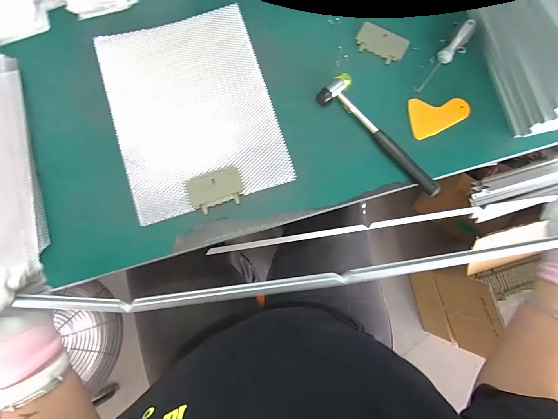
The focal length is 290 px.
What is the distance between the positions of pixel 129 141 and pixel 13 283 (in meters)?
0.245

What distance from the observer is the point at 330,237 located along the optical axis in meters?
0.598

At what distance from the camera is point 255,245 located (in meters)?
0.595

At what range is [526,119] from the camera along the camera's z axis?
0.458 metres

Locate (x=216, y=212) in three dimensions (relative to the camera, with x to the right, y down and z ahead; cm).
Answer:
(-9.7, 0.5, 45.5)

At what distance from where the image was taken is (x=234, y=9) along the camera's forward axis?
0.507 meters

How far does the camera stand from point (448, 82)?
494mm

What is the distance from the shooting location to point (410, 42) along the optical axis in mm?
504

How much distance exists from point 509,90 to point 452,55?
0.353 ft

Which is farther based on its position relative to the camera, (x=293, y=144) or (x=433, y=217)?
(x=433, y=217)

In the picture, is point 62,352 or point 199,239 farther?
point 199,239

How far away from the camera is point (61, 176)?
0.454 m

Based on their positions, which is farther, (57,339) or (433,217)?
(433,217)

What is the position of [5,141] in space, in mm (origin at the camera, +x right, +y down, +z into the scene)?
(-418, -103, 446)

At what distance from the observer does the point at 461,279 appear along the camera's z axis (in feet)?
2.740

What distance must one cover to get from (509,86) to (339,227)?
1.213 feet

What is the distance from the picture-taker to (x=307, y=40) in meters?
0.513

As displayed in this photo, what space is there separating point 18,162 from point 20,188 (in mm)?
42

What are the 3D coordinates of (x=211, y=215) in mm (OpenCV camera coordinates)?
(-106, 10, 454)

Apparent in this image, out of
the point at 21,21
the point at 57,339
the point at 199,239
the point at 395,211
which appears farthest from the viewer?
the point at 395,211

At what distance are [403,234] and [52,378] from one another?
3.730ft

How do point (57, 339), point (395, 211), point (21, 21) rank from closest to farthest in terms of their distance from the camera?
point (57, 339) → point (21, 21) → point (395, 211)

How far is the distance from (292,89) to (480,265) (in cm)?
69.8
